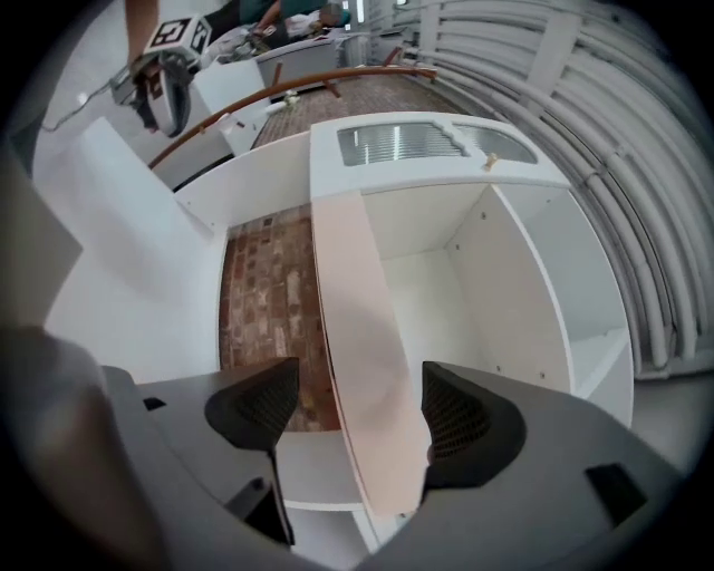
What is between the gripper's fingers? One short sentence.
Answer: A pale, flat board is between the gripper's fingers.
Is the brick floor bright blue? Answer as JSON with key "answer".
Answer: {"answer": "no"}
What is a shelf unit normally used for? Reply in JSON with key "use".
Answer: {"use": "storing or displaying items"}
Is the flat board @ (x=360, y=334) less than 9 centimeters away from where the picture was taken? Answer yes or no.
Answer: No
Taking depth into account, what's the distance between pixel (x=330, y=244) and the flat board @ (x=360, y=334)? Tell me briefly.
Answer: Approximately 11.4 centimeters.
